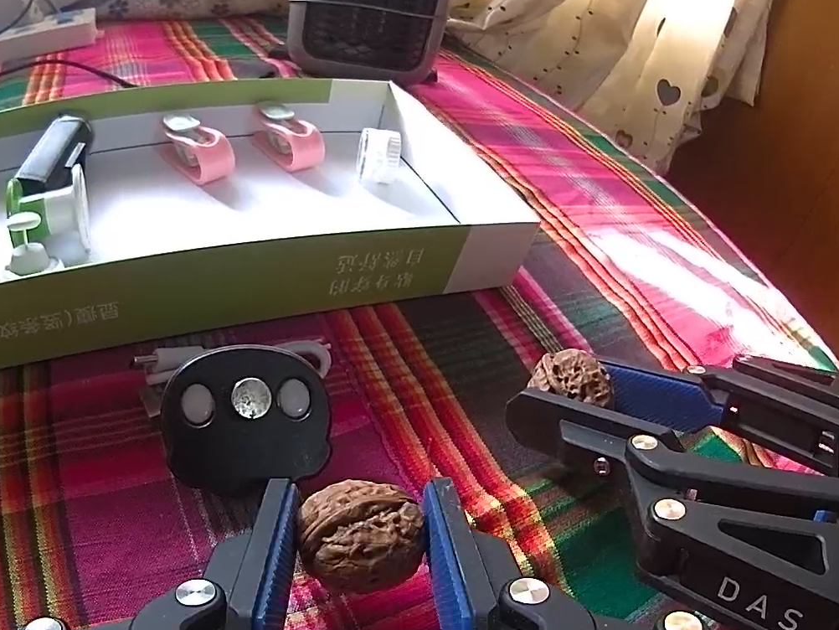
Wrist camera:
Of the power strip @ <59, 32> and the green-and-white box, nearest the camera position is the green-and-white box.
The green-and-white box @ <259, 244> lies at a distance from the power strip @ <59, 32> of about 40.5 cm.
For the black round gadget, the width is 4.5 cm.
